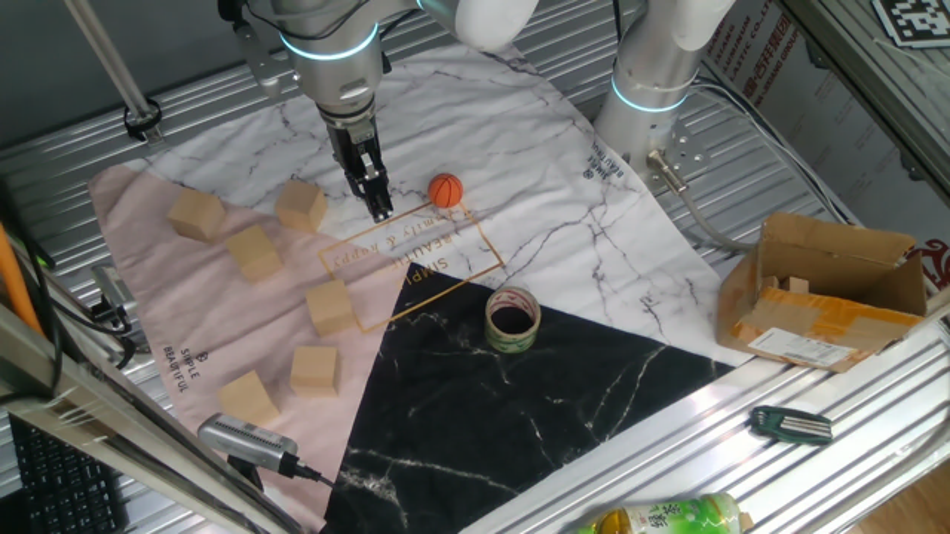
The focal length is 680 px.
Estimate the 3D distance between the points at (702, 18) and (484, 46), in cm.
40.9
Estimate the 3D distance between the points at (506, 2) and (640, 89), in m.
0.485
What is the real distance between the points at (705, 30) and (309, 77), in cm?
55.9
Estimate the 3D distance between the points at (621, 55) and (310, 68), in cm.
53.5
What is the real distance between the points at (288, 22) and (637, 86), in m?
0.582
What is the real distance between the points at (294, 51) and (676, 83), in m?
0.597
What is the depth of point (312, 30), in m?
0.652
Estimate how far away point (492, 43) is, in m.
0.655
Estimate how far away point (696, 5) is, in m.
0.881
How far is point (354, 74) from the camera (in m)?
0.716
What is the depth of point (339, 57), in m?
0.690
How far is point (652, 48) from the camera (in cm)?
98.1
